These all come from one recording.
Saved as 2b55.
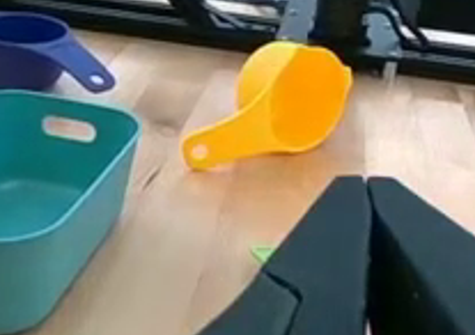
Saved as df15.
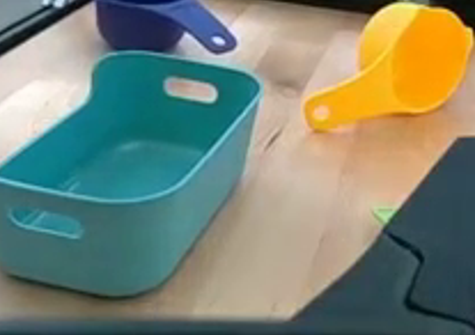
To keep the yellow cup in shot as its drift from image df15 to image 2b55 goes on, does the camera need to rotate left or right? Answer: Left.
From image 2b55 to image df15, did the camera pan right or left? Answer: Left.
